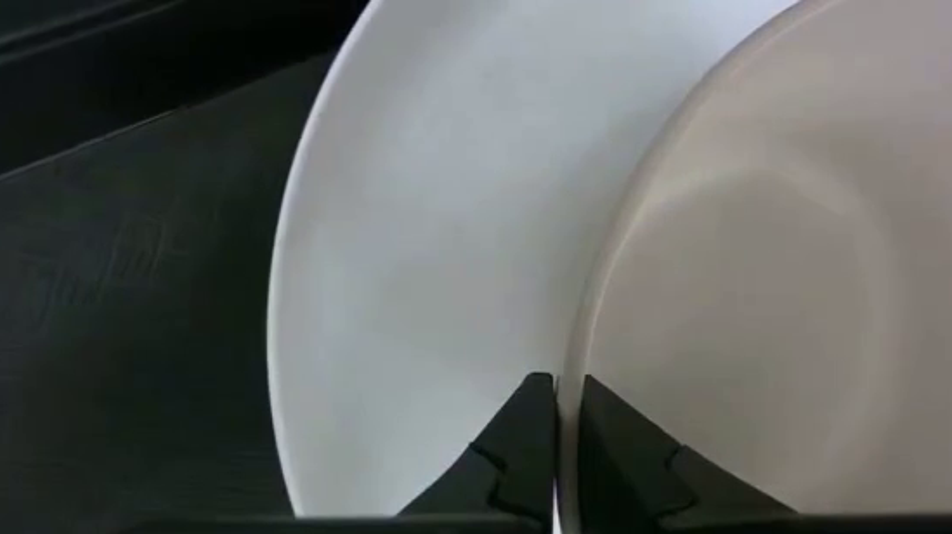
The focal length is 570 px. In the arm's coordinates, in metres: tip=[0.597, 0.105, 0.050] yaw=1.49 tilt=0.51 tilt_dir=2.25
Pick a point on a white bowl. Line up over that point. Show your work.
White bowl: pixel (834, 262)
Where the gripper would land: (503, 381)
Gap right in the picture ~ 0.080 m
Gap up in the picture ~ 0.032 m
Picture right, in the arm's axes = (cos(yaw), sin(yaw)) = (cos(1.49), sin(1.49)) = (0.081, 0.997)
Picture up, in the arm's axes = (-sin(yaw), cos(yaw)) = (-0.997, 0.081)
Move = gap right * picture right + gap up * picture up = 0.080 * (0.081, 0.997) + 0.032 * (-0.997, 0.081) = (-0.025, 0.082) m
New position = tip + move = (0.597, 0.105) + (-0.025, 0.082) = (0.572, 0.187) m
Length of the move = sqrt((-0.025)**2 + 0.082**2) = 0.086 m
Lined up before moving (within 0.02 m)? 0.086 >= 0.02, so no
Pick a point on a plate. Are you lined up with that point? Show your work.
Plate: pixel (436, 224)
Where the gripper would land: (503, 381)
Gap right in the picture ~ -0.018 m
Gap up in the picture ~ 0.040 m
Picture right, in the arm's axes = (cos(yaw), sin(yaw)) = (cos(1.49), sin(1.49)) = (0.081, 0.997)
Picture up, in the arm's axes = (-sin(yaw), cos(yaw)) = (-0.997, 0.081)
Move = gap right * picture right + gap up * picture up = -0.018 * (0.081, 0.997) + 0.040 * (-0.997, 0.081) = (-0.041, -0.015) m
New position = tip + move = (0.597, 0.105) + (-0.041, -0.015) = (0.556, 0.090) m
Length of the move = sqrt((-0.041)**2 + (-0.015)**2) = 0.044 m
Lined up (within 0.02 m)? 0.044 >= 0.02, so no
